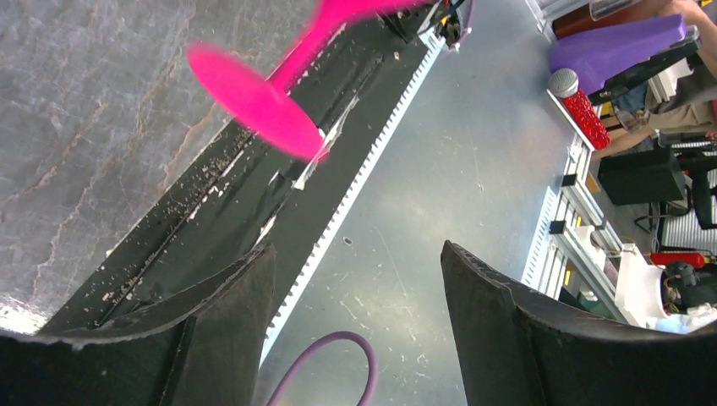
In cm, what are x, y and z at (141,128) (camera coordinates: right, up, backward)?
(-18.0, 6.2, -29.3)

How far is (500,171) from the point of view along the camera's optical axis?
593 mm

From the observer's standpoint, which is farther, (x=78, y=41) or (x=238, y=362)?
(x=78, y=41)

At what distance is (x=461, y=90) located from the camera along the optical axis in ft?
1.807

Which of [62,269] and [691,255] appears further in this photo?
[691,255]

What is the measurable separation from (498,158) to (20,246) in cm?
57.8

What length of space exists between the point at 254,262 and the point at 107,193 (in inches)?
8.87

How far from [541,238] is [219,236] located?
21.83 inches

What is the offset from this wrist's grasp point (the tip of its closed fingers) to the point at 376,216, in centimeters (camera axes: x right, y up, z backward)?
(1.6, 0.5, -27.9)

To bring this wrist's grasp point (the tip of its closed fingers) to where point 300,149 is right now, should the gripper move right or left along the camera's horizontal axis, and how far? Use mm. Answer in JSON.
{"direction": "left", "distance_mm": 27}

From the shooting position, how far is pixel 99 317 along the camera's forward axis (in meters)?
0.265

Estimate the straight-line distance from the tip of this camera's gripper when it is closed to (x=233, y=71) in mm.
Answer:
94

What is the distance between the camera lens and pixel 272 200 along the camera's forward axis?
13.89 inches

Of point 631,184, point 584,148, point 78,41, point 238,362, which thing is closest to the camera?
point 238,362

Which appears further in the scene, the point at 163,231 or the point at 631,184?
the point at 631,184

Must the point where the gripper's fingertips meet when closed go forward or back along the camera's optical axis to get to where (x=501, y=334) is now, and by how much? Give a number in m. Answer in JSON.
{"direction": "back", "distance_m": 0.063}

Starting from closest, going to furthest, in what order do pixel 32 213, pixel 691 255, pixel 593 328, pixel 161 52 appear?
pixel 593 328
pixel 32 213
pixel 161 52
pixel 691 255

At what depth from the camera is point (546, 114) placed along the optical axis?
711mm

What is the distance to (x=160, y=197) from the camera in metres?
0.297

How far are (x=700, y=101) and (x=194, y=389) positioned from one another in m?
1.752

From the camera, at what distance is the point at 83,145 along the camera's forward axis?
0.269m

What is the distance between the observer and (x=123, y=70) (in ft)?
0.947

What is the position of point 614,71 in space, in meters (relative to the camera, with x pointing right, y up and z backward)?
(0.473, 0.252, -0.687)

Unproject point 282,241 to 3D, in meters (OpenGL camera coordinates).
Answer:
(-0.079, -0.035, -0.354)

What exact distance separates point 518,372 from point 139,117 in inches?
12.69

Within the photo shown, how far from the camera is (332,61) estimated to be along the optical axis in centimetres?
41.3

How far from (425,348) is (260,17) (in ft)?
1.373
